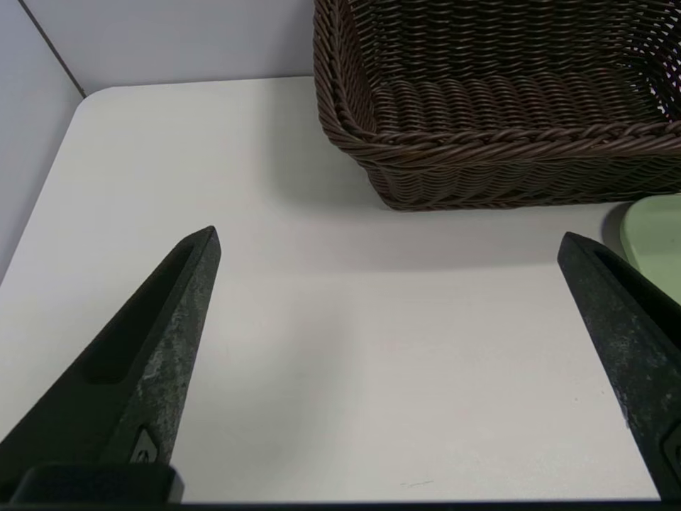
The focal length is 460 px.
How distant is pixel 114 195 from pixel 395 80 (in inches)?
9.72

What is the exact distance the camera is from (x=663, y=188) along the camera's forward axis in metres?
0.30

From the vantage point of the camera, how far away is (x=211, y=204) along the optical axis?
0.35 meters

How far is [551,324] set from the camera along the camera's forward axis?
0.914 ft

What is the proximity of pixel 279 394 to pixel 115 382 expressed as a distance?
0.20 metres

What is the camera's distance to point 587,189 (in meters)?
0.30

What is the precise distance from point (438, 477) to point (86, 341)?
0.23m

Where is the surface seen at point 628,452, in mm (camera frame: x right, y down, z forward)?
(155, 105, 237)

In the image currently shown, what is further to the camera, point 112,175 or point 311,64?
point 311,64

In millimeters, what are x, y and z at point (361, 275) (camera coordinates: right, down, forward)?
(14, 13, 308)

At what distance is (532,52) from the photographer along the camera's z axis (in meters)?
0.37

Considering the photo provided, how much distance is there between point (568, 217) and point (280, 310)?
0.21 m

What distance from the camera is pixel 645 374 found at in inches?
3.34

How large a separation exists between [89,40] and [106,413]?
42.3 cm

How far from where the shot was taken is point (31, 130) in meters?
0.37

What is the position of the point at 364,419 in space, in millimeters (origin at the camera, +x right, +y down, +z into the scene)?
(14, 93, 258)

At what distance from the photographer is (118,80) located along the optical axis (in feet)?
1.40

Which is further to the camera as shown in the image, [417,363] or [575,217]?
[575,217]

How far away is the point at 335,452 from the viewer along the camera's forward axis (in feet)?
0.82

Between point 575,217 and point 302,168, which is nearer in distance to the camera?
point 575,217

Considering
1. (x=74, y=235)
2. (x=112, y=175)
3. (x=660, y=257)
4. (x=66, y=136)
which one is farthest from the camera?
(x=66, y=136)

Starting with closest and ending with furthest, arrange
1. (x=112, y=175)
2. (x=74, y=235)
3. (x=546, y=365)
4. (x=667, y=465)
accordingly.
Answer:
(x=667, y=465), (x=546, y=365), (x=74, y=235), (x=112, y=175)

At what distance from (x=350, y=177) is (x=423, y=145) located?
12.8 centimetres
